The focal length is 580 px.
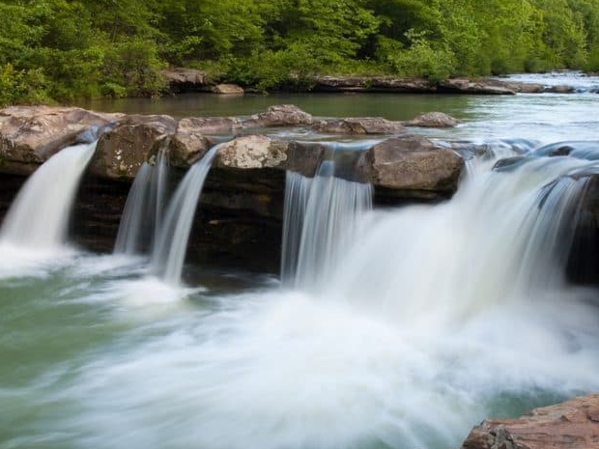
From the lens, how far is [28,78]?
12088mm

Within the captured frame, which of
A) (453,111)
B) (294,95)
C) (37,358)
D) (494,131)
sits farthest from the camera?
(294,95)

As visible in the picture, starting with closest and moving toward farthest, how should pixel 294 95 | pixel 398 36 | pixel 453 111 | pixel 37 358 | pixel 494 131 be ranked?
1. pixel 37 358
2. pixel 494 131
3. pixel 453 111
4. pixel 294 95
5. pixel 398 36

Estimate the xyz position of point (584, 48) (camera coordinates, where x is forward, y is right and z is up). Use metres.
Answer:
(75.73, 36.52, 22.52)

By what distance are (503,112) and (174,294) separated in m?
9.85

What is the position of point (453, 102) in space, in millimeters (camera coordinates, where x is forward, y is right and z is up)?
(17521, 4590, 3632)

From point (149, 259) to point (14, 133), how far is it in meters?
2.63

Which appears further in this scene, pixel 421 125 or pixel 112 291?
pixel 421 125

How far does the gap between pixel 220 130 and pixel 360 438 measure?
20.2 feet

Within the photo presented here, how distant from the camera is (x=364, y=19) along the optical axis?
2923cm

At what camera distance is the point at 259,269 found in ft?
22.9

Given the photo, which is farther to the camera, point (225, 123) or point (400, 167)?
point (225, 123)

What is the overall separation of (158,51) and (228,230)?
1729cm

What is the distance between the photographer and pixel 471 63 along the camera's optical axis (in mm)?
31074

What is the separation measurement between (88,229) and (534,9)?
72.6 metres

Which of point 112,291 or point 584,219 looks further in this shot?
point 112,291

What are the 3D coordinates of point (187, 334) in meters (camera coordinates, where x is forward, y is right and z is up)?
(5.35, -1.03, -1.02)

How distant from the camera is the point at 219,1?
24371mm

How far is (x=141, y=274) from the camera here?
6835mm

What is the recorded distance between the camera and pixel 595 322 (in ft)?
17.1

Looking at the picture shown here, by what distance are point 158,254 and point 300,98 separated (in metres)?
14.2

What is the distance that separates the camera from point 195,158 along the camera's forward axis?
6903 millimetres

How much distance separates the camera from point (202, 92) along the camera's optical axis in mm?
22527
